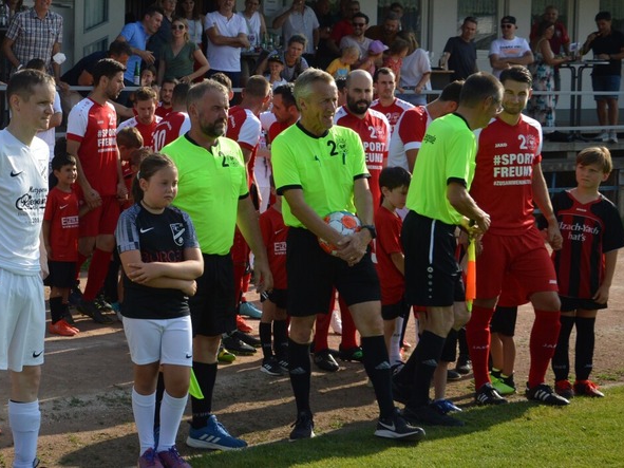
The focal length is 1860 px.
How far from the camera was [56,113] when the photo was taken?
16.9m

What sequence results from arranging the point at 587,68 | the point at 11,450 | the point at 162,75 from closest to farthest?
the point at 11,450 → the point at 162,75 → the point at 587,68

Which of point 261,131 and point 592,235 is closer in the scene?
point 592,235

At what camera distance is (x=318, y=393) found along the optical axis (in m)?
13.2

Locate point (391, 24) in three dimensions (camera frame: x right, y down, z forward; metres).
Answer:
(1.24, -3.29, 29.26)

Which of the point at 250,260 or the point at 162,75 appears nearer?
the point at 250,260

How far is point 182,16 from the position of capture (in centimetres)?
2606

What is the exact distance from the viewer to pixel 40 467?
33.4 feet

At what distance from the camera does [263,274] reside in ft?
37.4

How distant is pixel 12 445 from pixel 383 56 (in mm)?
17131

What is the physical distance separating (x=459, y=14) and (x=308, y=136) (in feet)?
81.3

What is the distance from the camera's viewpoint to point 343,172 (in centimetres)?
1129

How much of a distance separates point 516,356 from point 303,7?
13.9 m

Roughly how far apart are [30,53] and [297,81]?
10653 mm

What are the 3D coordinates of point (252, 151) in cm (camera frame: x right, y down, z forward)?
(-49, -68, 1538)

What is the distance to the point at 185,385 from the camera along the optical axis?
10007 millimetres

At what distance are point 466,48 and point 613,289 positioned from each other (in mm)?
10655

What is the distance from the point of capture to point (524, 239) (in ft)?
42.0

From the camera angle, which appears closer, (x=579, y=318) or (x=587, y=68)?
(x=579, y=318)

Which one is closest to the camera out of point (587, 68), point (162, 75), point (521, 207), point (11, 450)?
point (11, 450)

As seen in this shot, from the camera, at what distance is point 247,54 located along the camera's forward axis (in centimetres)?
2629

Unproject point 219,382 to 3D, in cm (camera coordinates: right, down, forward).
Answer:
(-66, 106, 1332)

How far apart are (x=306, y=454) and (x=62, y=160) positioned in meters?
5.75
